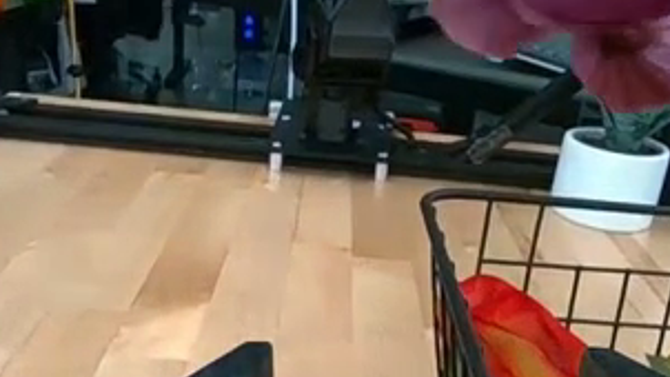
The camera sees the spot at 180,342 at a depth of 0.485 m.
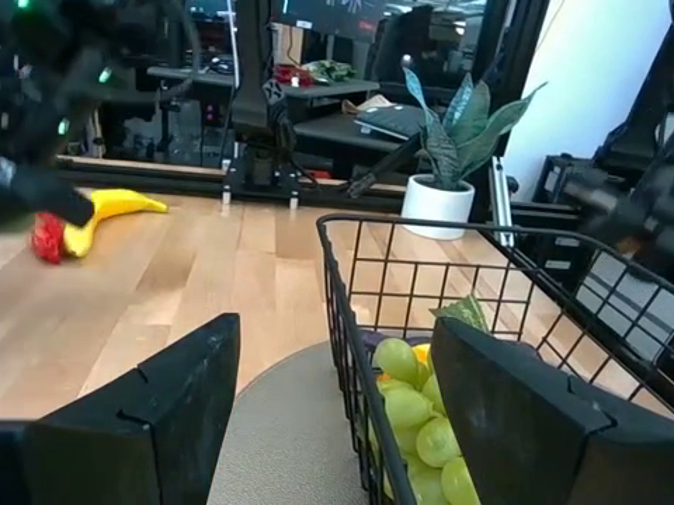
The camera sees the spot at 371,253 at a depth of 0.696 m.
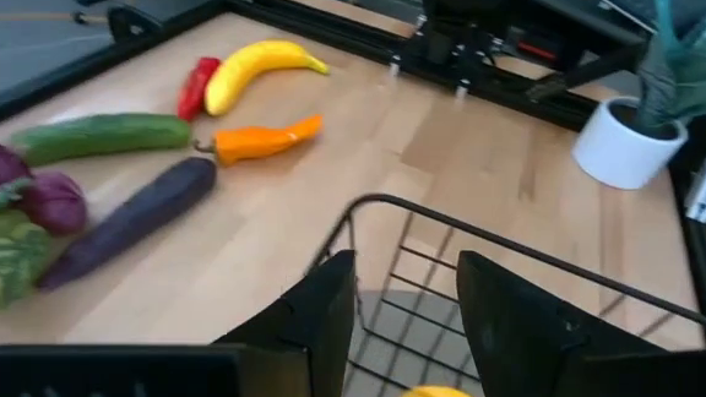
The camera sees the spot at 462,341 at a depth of 0.357 m.
